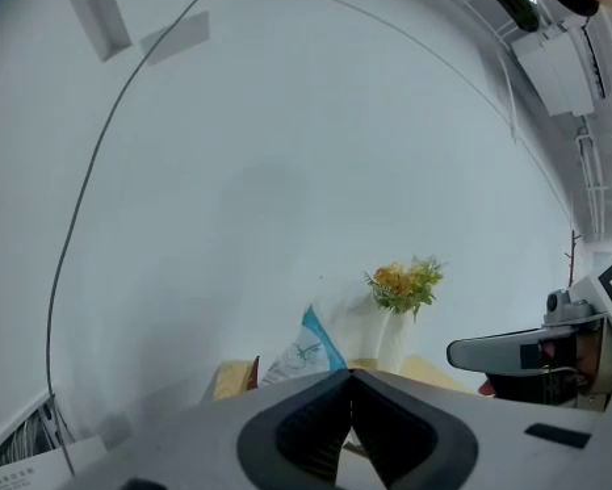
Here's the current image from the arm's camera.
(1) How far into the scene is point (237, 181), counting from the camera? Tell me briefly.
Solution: In camera coordinates, point (237, 181) has a depth of 458 mm.
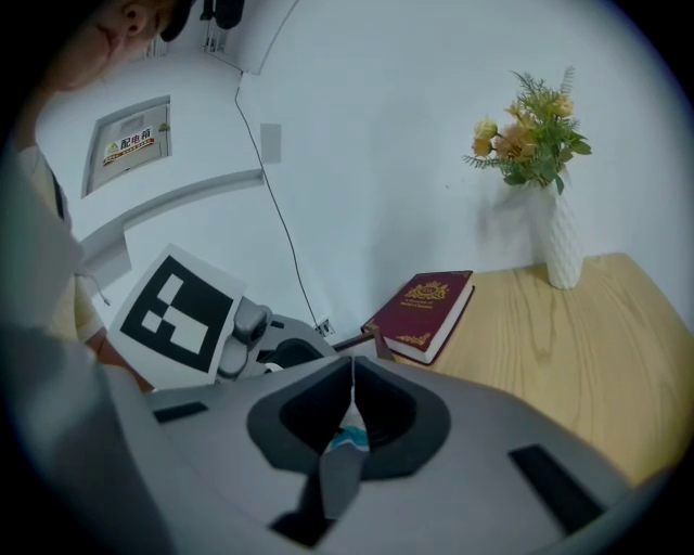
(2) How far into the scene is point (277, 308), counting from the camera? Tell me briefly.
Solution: In camera coordinates, point (277, 308) has a depth of 669 mm.
